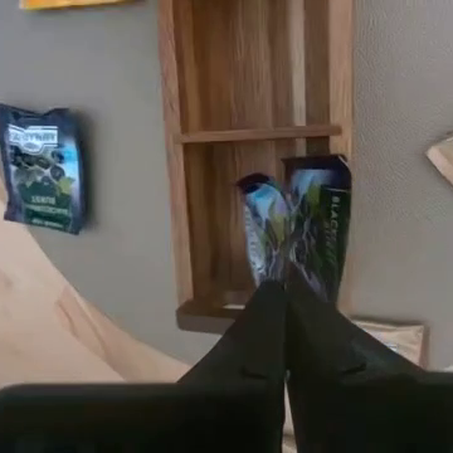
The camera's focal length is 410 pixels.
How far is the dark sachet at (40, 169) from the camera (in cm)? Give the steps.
True size ≈ 7.0 cm
Edge pixels: (33, 112), (48, 227)
Size in pixels = √((48 - 33)² + (227 - 112)²) = 116 px
Distance = focal length × true size / size in pixels = 410 × 7.0 / 116 = 24.7 cm
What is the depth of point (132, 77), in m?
0.227
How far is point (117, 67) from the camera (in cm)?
22.8
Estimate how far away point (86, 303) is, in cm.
27.0
